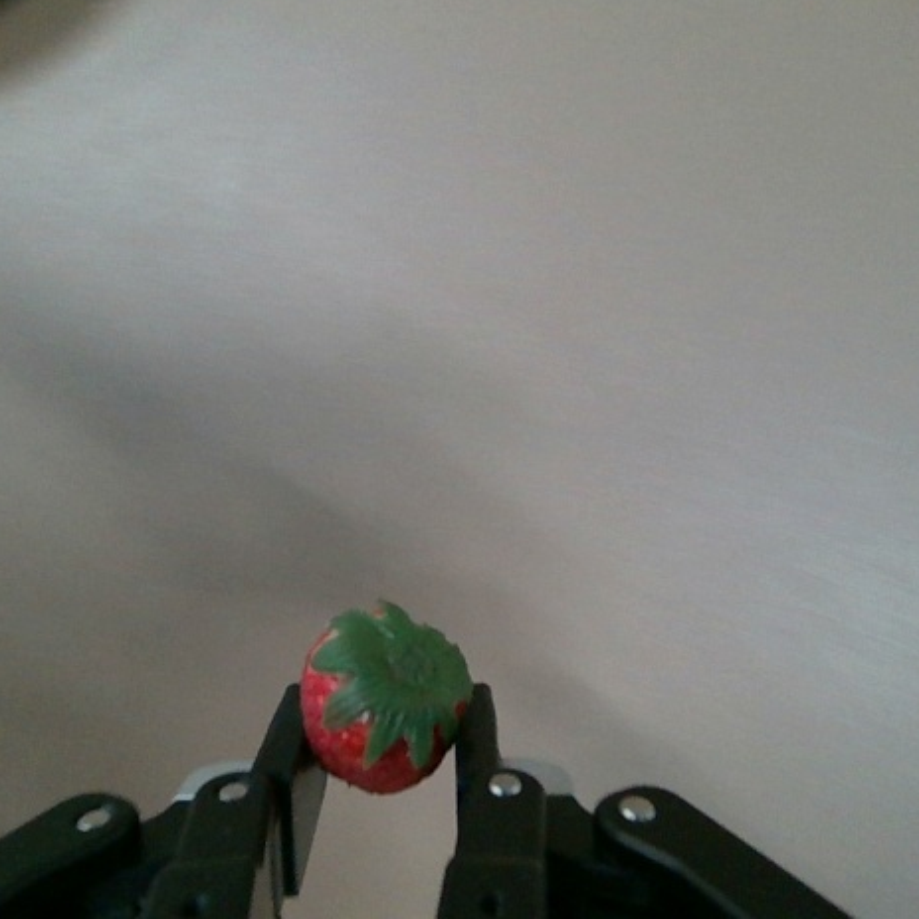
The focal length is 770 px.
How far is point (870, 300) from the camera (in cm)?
21.4
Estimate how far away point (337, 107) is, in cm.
23.8
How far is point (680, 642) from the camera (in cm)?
21.9
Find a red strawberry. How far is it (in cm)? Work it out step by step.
Location: (387, 686)
Endpoints: (335, 772), (423, 626)
Apparent size = sqrt((423 - 335)^2 + (772 - 626)^2) = 170 px
True size: about 3.2 cm
Depth = focal length * true size / apparent size = 770 * 3.2 / 170 = 14.5 cm
